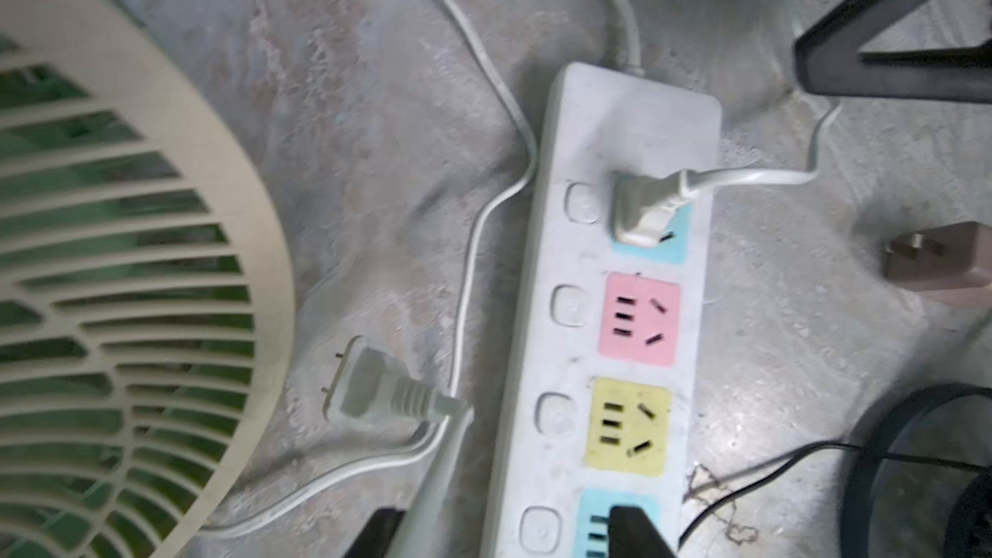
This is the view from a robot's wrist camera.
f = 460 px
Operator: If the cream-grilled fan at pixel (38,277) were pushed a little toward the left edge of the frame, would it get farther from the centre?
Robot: yes
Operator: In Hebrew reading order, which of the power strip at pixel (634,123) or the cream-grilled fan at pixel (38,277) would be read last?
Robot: the cream-grilled fan
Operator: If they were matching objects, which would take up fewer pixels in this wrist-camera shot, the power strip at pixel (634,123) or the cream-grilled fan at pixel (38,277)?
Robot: the power strip
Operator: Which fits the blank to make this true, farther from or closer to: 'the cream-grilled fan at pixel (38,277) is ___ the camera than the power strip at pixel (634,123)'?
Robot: closer to
